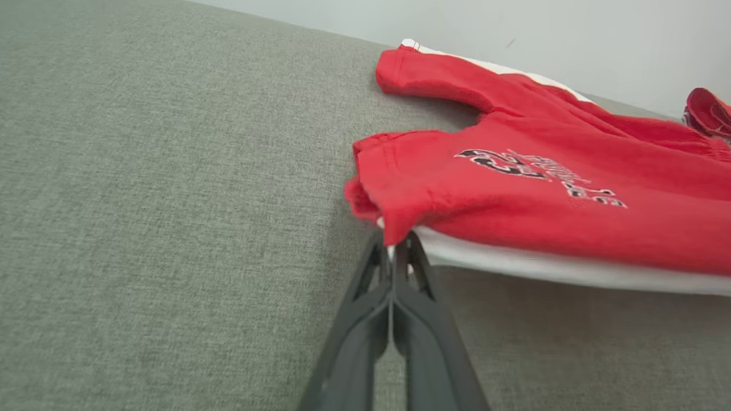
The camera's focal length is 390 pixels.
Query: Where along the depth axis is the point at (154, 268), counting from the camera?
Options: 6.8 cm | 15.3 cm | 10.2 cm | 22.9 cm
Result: 15.3 cm
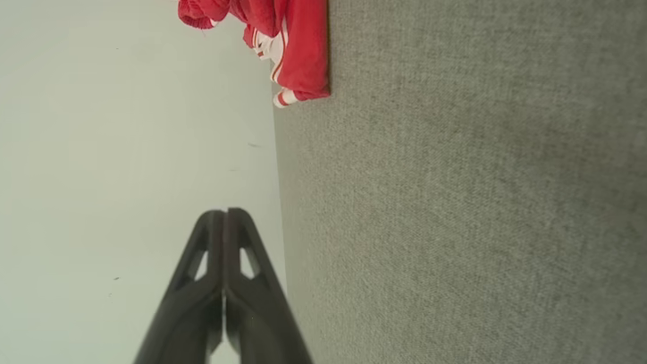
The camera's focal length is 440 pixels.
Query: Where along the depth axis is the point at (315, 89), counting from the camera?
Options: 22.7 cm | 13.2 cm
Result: 22.7 cm
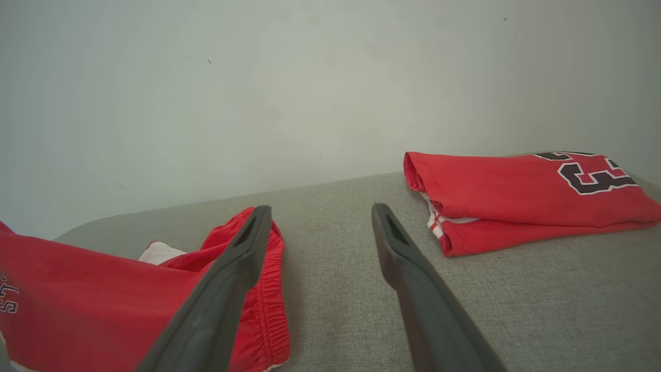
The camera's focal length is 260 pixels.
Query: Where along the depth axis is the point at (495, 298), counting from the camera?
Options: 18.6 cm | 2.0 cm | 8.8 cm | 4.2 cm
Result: 18.6 cm
